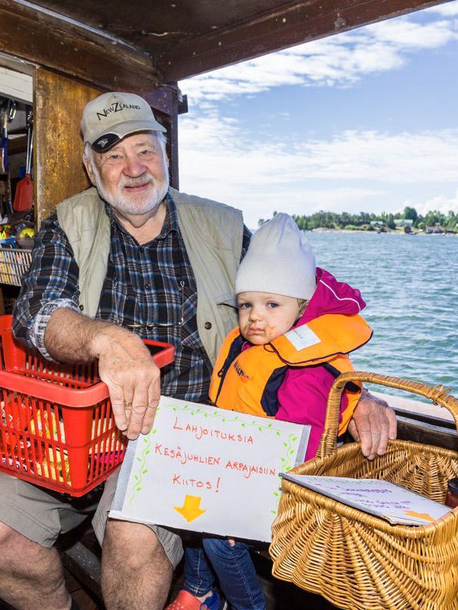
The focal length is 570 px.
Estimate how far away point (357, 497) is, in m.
1.162
